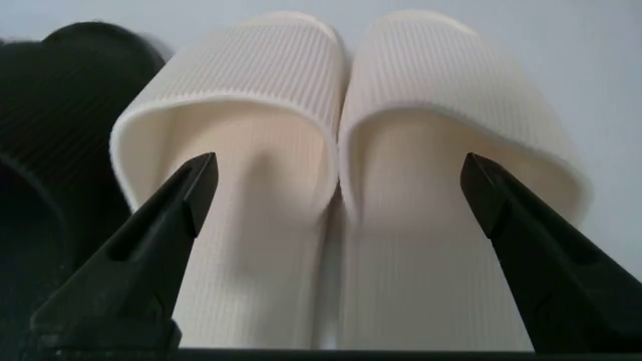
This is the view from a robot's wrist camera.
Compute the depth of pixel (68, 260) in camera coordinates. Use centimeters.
Roughly 13.4cm
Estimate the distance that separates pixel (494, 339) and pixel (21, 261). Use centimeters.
Roughly 20.8cm
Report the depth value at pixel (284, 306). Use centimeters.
Roughly 14.9cm
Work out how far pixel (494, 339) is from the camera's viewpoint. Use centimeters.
Roughly 14.1cm
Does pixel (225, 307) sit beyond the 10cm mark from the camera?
Yep
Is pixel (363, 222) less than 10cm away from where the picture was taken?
Nope
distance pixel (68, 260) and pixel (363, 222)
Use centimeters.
Roughly 12.8cm
